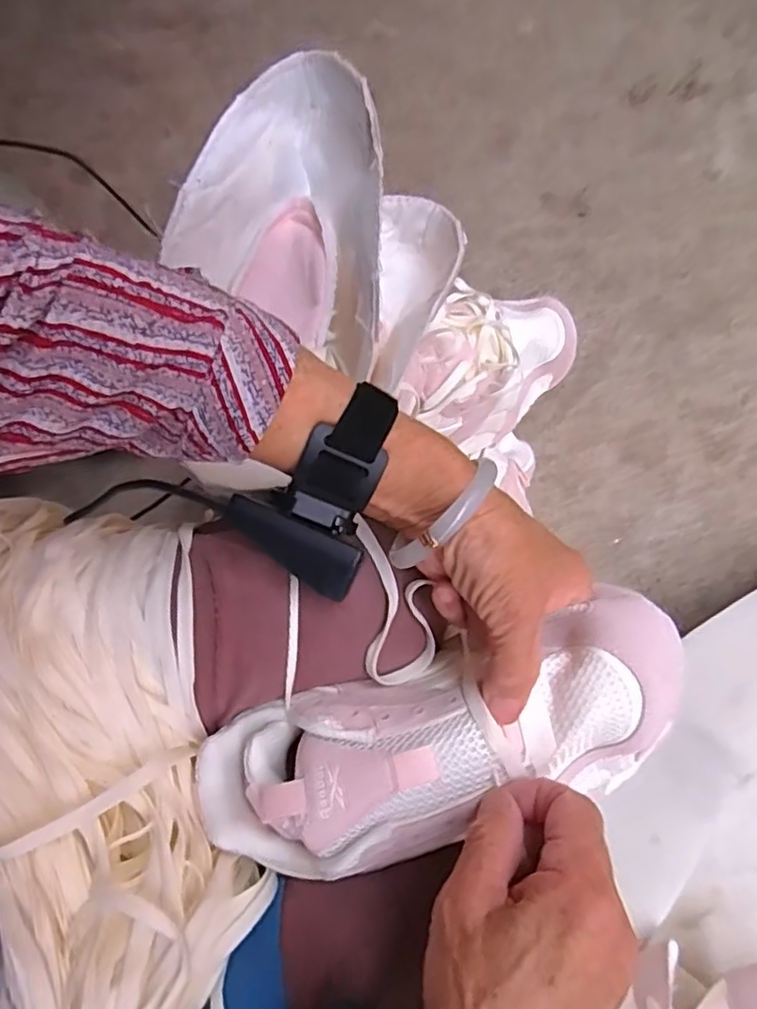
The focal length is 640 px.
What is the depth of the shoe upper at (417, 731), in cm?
31.4
